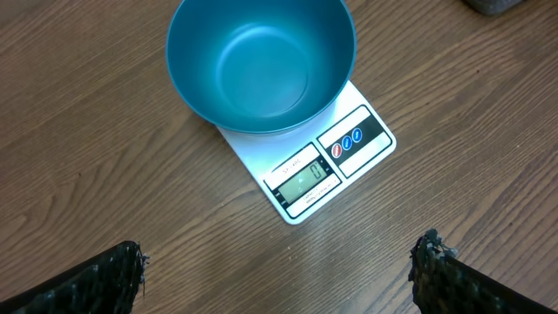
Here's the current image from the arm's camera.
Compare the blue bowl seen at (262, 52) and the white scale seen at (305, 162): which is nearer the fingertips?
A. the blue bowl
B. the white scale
B
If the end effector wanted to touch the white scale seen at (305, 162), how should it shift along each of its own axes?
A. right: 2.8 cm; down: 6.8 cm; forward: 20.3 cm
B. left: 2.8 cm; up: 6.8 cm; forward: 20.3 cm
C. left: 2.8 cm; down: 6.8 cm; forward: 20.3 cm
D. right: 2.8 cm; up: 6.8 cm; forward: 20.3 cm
A
